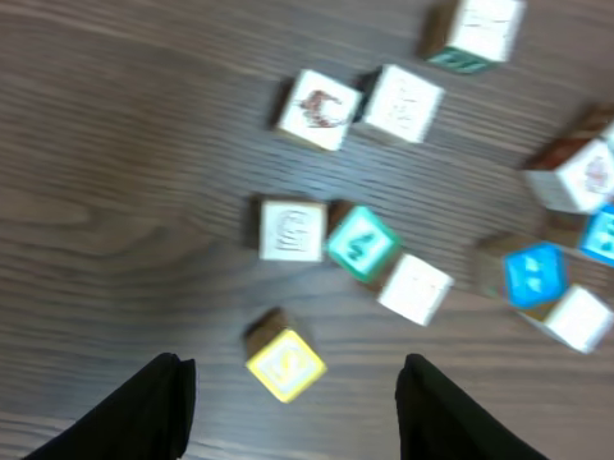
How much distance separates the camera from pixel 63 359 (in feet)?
0.73

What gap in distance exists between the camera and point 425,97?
0.21m

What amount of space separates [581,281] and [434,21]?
18.8 centimetres

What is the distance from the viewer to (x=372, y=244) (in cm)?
21.4

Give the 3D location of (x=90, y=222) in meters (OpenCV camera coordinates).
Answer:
(-0.116, -0.004, 0.214)

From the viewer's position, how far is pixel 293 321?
244 millimetres

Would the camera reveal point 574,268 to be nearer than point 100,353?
No

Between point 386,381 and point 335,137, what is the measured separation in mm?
156

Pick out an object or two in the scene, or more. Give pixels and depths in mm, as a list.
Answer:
- yellow cube (285, 364): 214 mm

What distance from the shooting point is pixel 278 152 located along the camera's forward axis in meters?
0.23

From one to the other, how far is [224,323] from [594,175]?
0.22 m

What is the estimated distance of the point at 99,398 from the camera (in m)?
0.23

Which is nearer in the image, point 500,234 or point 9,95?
point 9,95

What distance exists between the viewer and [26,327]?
0.706ft

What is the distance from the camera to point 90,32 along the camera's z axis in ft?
0.66

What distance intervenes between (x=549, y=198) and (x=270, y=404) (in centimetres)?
20.6

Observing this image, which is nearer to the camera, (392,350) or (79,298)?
(79,298)

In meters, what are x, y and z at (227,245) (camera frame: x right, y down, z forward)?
(-0.045, 0.009, 0.230)
